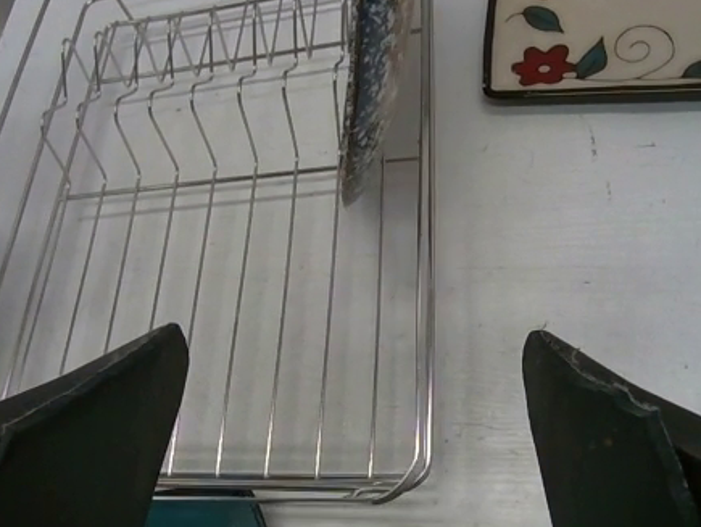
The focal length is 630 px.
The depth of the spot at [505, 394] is 0.35 m.
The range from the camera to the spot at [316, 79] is 0.48 m.
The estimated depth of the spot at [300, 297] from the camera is 0.41 m.
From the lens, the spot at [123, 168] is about 0.51 m away.
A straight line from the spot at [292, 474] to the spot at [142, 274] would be 0.19 m long.
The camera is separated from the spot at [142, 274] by 0.46 m.
